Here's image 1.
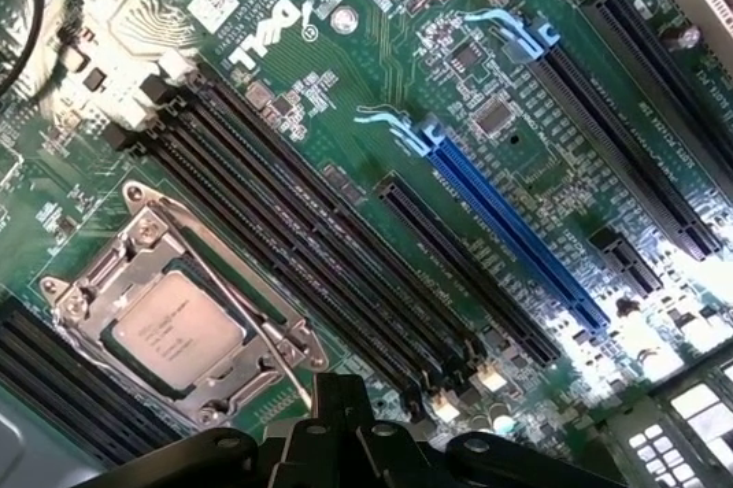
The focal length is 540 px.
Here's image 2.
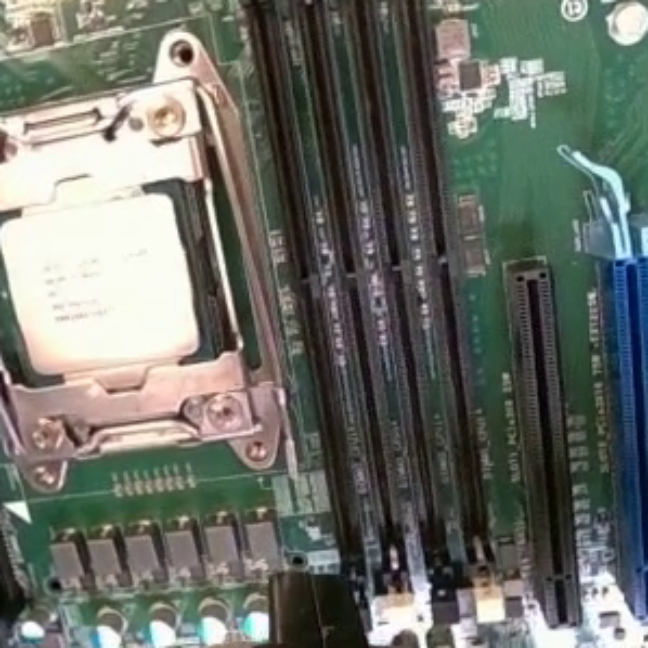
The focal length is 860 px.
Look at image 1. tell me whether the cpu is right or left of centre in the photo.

left

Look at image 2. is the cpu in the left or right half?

left

